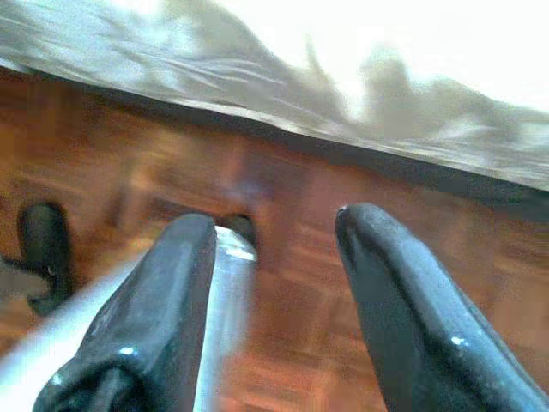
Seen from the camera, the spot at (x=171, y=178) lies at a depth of 63.5 centimeters.
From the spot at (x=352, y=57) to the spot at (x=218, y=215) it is 45.3 centimeters.
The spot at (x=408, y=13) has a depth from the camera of 20.9 centimeters.
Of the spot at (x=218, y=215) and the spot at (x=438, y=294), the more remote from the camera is the spot at (x=218, y=215).
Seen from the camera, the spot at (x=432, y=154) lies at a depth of 33.1 centimeters.
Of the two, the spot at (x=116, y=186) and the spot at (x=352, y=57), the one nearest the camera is the spot at (x=352, y=57).
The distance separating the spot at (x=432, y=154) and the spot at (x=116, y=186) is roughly 55.0 centimeters.
